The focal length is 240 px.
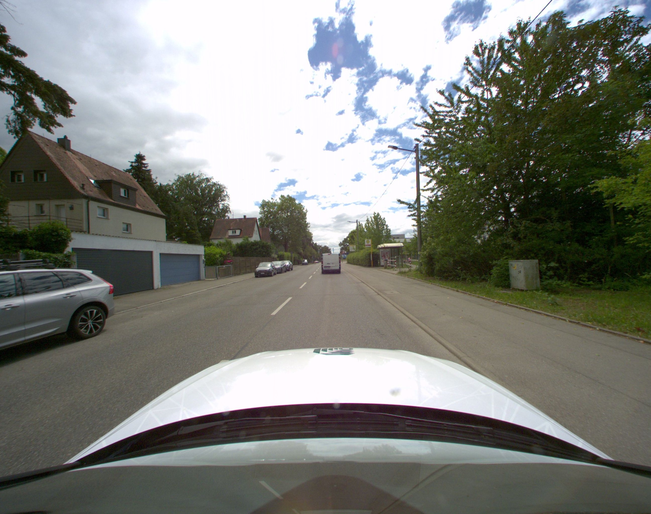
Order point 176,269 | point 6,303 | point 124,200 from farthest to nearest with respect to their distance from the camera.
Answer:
point 124,200
point 176,269
point 6,303

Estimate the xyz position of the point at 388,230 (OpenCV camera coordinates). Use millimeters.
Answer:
(8653, -3647, 35762)

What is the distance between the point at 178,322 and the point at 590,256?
536 inches

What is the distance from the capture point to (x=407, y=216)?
50.1 ft

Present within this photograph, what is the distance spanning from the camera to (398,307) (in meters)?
7.09

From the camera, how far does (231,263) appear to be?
24871 millimetres

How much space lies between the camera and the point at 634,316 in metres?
4.72

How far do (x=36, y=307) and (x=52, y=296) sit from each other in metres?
0.37

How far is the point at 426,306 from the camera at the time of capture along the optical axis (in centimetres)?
695

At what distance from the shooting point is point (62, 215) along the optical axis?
18.3 m

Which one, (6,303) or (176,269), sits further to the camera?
(176,269)

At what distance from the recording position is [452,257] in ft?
39.8

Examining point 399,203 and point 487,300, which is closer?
point 487,300

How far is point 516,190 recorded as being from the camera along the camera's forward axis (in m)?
9.89

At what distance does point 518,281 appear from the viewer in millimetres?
8769

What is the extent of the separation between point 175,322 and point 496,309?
8.39 meters

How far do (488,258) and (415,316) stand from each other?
7.09 meters

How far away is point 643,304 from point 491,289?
3507mm

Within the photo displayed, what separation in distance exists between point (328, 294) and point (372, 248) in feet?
78.4

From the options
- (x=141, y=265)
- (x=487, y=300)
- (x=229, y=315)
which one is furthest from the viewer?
(x=141, y=265)

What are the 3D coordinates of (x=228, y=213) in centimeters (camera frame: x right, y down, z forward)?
(-2731, -1112, 6575)

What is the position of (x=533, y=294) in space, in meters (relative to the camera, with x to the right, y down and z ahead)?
(6.41, 1.21, 7.67)

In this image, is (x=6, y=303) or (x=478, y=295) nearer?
(x=6, y=303)
